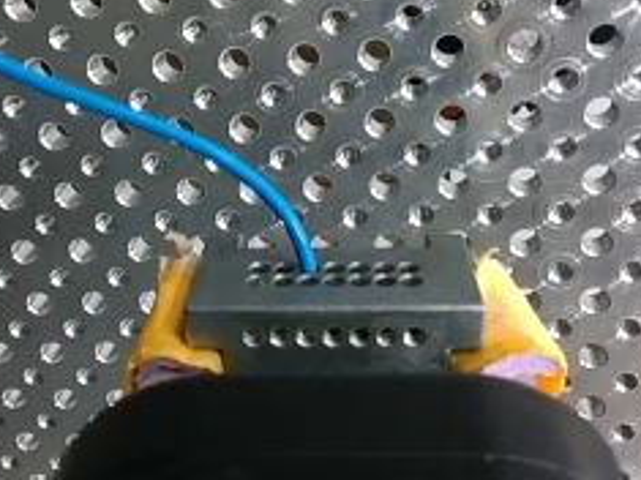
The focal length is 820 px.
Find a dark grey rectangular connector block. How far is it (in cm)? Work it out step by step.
Pixel: (369, 317)
Edge pixels: (188, 317), (482, 302)
Span in the image = sqrt((482 - 188)^2 + (317 - 302)^2) = 294 px
Physical span ≈ 4.0 cm
Depth = focal length * physical span / span in the image = 820 * 4.0 / 294 = 11.2 cm
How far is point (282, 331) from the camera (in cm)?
11.6
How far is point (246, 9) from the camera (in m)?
0.227
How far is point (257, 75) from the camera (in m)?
0.234
